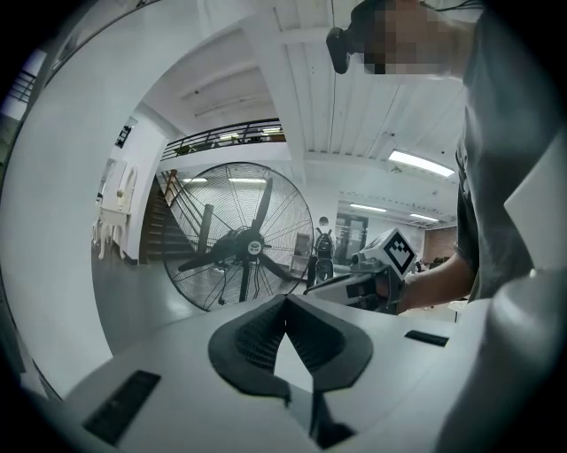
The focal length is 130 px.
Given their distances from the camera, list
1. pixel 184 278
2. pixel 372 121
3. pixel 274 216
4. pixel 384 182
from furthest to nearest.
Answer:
pixel 384 182 → pixel 372 121 → pixel 274 216 → pixel 184 278

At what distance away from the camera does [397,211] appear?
3.69 metres

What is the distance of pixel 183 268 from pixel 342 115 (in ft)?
7.79

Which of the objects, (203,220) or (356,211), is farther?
(356,211)

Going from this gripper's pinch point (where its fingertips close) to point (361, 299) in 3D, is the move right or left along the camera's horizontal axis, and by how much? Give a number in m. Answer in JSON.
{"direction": "right", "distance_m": 0.111}

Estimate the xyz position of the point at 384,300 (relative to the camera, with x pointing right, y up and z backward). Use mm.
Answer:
(159, -117, -161)

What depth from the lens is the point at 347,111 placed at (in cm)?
136.4

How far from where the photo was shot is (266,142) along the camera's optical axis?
9.590 ft

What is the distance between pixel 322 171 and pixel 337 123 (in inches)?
57.30

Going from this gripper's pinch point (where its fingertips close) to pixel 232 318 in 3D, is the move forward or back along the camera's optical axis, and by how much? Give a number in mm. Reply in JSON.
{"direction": "back", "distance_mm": 47}

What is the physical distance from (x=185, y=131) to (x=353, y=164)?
221.08 inches

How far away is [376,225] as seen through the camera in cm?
391.8

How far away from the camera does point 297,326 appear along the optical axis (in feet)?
0.28

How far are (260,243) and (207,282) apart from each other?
0.997 ft

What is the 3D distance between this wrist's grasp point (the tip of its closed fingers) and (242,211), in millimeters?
532

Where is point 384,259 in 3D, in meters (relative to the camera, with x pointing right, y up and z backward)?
(0.155, -0.051, -0.168)

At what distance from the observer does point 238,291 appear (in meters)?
0.66

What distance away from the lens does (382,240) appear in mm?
189

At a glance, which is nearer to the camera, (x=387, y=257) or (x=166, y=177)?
(x=387, y=257)

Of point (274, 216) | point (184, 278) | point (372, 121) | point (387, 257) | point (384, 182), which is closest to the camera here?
point (387, 257)

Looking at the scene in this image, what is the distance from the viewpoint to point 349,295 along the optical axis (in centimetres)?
16.9

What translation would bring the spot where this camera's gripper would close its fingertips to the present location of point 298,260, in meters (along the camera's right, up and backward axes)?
(0.088, -0.151, -0.648)

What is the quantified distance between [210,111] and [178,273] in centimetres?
538.1

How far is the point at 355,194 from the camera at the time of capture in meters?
3.95

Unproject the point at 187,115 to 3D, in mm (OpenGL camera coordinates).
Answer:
(-3402, 3996, -3366)

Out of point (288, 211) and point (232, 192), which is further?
point (288, 211)

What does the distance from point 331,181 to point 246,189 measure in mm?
3518
